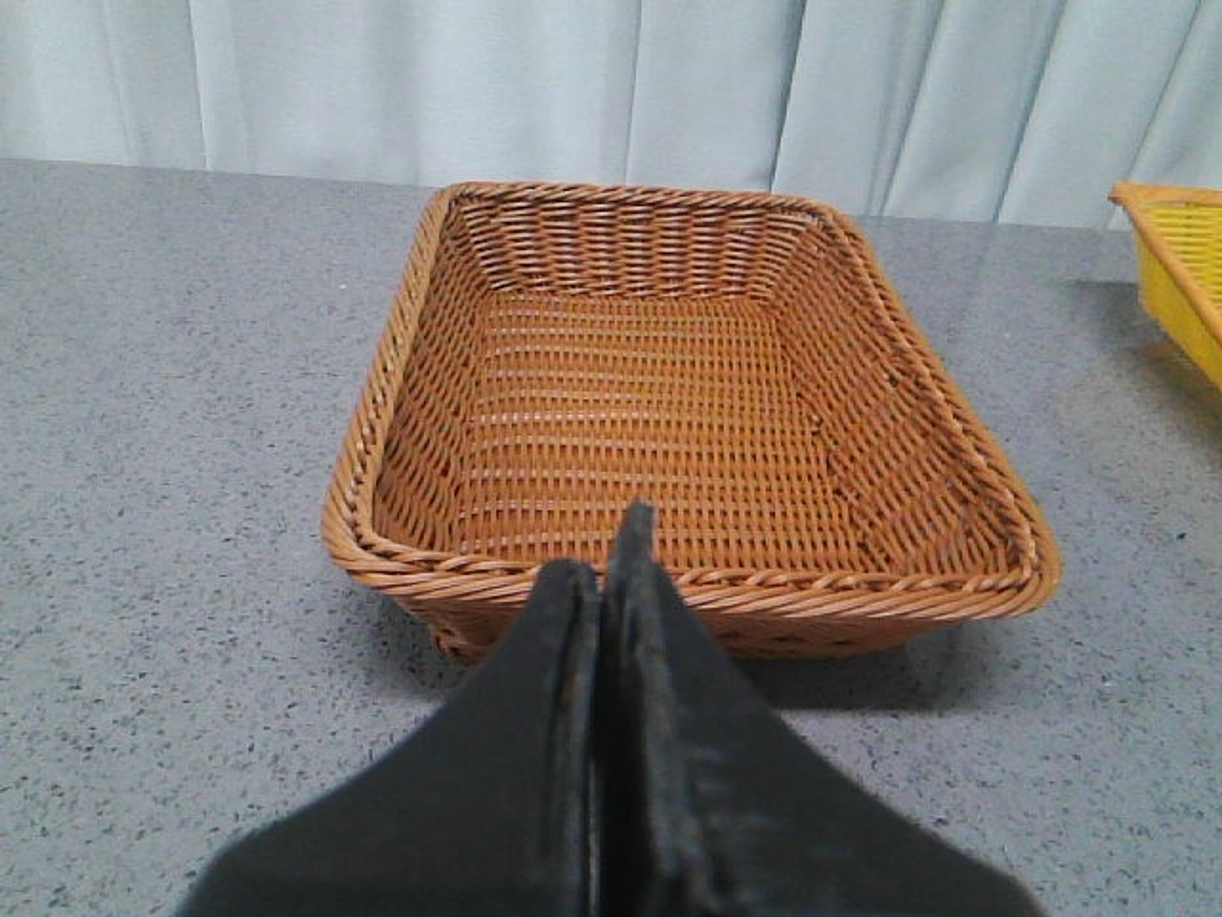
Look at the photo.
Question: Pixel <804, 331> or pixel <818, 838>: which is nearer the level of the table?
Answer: pixel <804, 331>

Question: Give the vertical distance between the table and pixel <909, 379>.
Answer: 6.0 cm

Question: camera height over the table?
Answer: 26.3 cm

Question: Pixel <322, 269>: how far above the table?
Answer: 0.0 cm

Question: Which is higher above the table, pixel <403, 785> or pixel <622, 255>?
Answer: pixel <403, 785>

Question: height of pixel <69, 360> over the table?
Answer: 0.0 cm

